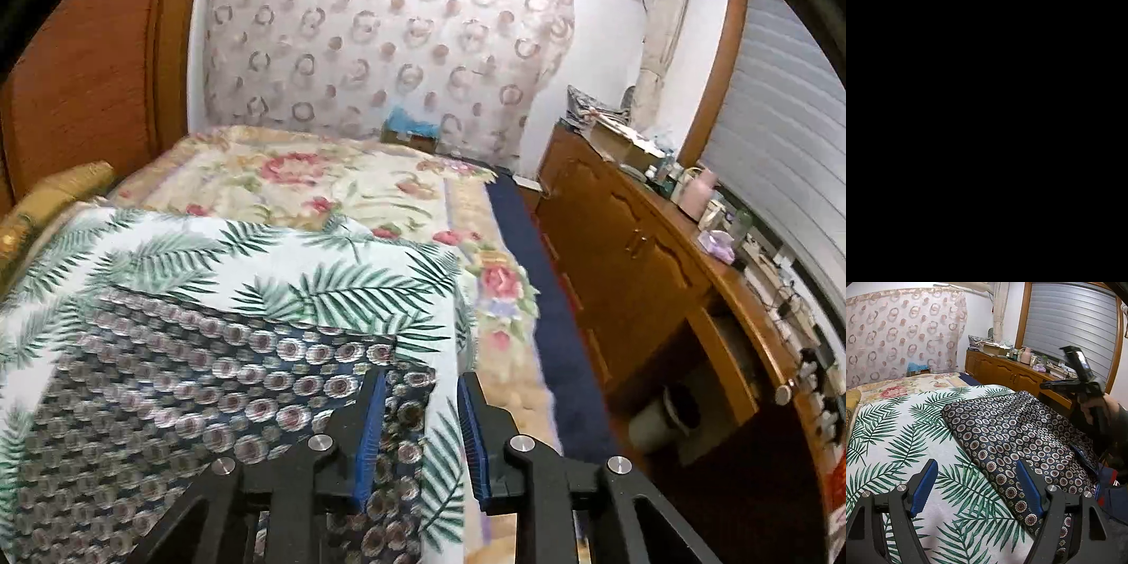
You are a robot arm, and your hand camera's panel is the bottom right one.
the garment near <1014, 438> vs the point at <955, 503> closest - the point at <955, 503>
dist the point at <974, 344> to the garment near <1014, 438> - 84.8 in
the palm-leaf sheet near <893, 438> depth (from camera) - 7.8 in
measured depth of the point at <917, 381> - 42.9 in
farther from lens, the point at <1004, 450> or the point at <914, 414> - the point at <914, 414>
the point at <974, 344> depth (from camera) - 76.2 in
